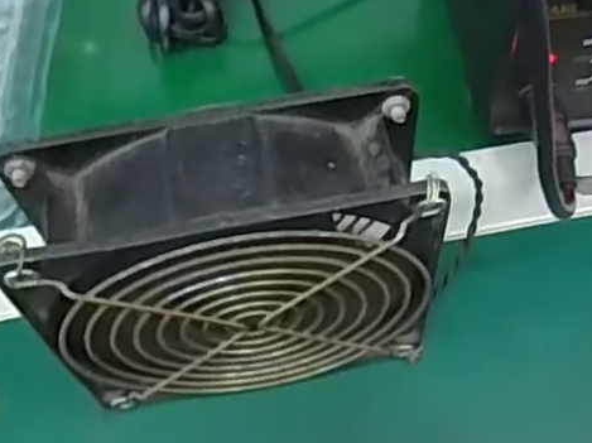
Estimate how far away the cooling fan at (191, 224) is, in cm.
26.0
